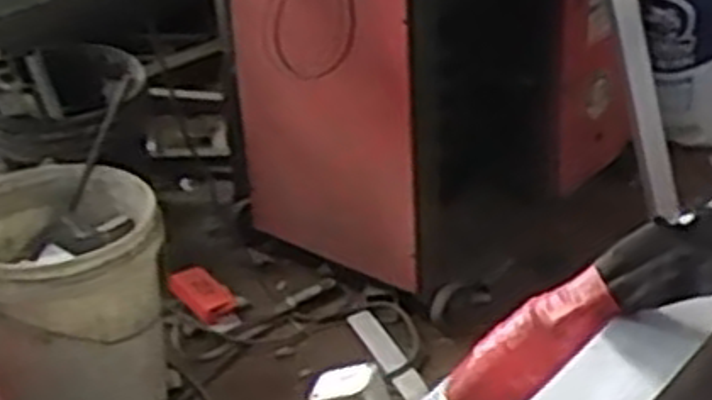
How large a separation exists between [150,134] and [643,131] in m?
1.109

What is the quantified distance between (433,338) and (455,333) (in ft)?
0.142

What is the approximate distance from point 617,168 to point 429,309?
2.196 ft

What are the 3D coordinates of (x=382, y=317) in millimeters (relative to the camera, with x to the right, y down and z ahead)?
(53, 225, 2124)

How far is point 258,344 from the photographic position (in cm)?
207.7

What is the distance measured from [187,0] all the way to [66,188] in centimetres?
95.1

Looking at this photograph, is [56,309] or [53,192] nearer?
[56,309]

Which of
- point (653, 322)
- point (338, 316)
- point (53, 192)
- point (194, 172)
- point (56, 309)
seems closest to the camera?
point (653, 322)

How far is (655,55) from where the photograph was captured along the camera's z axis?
2393 mm

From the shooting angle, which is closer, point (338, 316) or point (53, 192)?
point (53, 192)

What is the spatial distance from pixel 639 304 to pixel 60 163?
4.734ft

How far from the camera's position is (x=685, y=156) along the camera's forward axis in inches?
103.04

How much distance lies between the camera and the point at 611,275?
60.5 centimetres

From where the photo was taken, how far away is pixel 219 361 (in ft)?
6.676

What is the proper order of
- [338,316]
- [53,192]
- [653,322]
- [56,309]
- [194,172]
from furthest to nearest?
[194,172]
[338,316]
[53,192]
[56,309]
[653,322]

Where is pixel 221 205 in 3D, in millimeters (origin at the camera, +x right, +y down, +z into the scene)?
(-289, 11, 2451)

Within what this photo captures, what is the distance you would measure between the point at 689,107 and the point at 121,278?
1484mm

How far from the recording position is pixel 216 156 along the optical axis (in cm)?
249.1

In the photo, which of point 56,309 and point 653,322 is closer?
point 653,322

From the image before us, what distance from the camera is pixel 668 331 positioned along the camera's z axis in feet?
1.946

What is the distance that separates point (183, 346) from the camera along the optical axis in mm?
2061

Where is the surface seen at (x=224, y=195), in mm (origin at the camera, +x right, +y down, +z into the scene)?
(-285, -11, 2478)

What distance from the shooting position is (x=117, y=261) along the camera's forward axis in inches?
65.13
